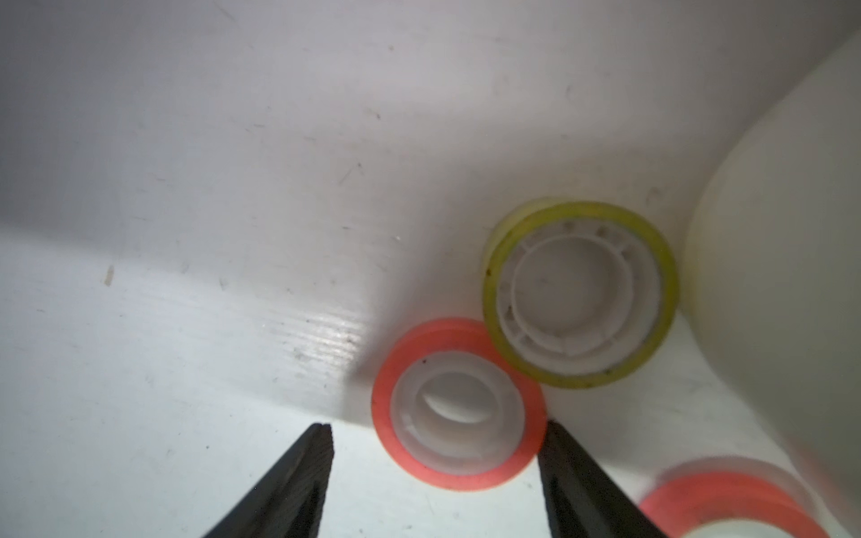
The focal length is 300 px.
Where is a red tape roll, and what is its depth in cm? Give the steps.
Location: (452, 333)
Endpoints: (395, 344), (514, 475)
Apparent span = sqrt((514 - 395)^2 + (475 - 344)^2) = 177 px
Real span ≈ 5.3 cm
Depth = focal length * real span / apparent span = 300 * 5.3 / 177 = 9.0 cm
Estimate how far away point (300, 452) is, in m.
0.078
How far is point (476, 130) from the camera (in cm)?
7.9
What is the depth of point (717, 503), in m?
0.088
